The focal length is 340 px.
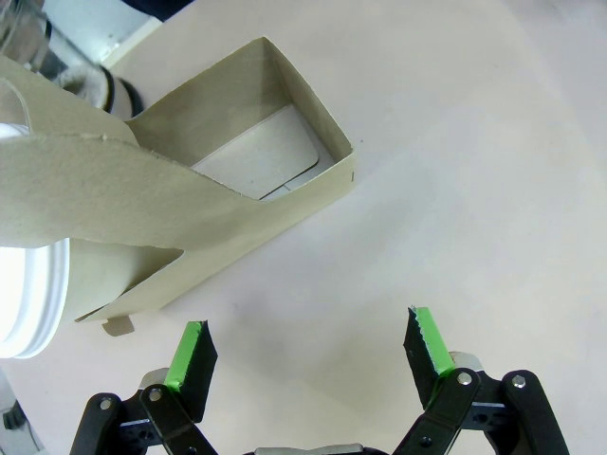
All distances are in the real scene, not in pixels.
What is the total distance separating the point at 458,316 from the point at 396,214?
8.5 centimetres

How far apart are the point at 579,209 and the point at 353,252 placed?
0.628 ft

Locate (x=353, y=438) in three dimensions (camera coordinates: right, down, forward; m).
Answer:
(0.037, 0.154, 0.224)

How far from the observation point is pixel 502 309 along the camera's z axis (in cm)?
21.7

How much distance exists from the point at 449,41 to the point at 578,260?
207 mm

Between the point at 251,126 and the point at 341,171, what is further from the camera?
the point at 251,126

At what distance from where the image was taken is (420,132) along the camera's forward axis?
0.773 ft

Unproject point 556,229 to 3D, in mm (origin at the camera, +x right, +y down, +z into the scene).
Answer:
(194, -2, 215)

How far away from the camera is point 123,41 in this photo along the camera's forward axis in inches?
50.51

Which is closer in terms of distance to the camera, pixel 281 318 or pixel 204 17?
pixel 281 318

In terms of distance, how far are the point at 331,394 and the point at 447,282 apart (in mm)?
115

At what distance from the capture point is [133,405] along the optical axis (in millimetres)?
90

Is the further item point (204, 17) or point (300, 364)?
point (204, 17)

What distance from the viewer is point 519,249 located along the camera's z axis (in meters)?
0.22

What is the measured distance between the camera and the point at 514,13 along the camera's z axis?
0.756 ft

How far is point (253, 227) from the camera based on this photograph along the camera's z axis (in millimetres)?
196

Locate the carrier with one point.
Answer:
(285, 203)

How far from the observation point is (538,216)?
21.8cm
